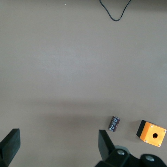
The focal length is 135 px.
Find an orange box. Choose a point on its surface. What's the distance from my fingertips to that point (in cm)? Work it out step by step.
Where the fingertips would meet: at (60, 133), depth ~ 16.4 cm
Orange box: at (152, 133), depth ~ 54.4 cm
Forward = object depth - fingertip depth = 54.4 - 16.4 = 38.0 cm
Right of the fingertips ~ 34.8 cm
Down from the fingertips ~ 14.3 cm
Distance = sqrt(forward**2 + right**2 + down**2) = sqrt(38.0**2 + 34.8**2 + 14.3**2) = 53.5 cm
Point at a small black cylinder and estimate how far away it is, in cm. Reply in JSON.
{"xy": [114, 123], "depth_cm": 57.9}
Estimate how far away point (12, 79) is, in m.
0.593
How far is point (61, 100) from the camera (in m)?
0.598
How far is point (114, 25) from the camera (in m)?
0.579
